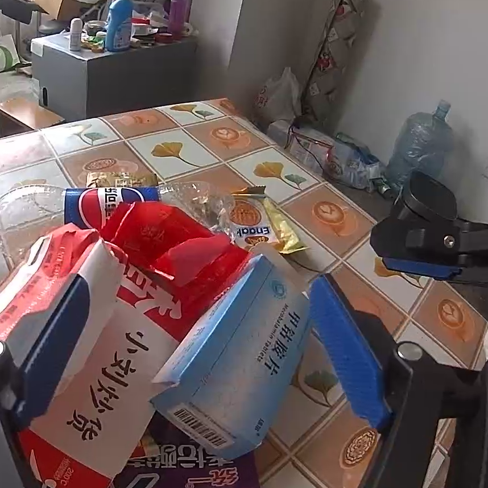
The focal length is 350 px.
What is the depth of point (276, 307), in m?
0.240
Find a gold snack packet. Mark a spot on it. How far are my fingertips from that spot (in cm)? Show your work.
Where the fingertips would meet: pixel (195, 284), depth ≈ 13.1 cm
Gold snack packet: pixel (95, 177), depth ≈ 39.7 cm
Ahead = object depth − fingertip depth = 39.7 − 13.1 = 26.6 cm
Right of the fingertips ≈ -11.7 cm
Down from the fingertips ≈ -5.2 cm
Total distance = √(ahead² + right² + down²) = √(26.6² + (-11.7)² + (-5.2)²) = 29.5 cm
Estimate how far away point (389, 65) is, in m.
1.420
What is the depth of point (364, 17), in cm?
140.4
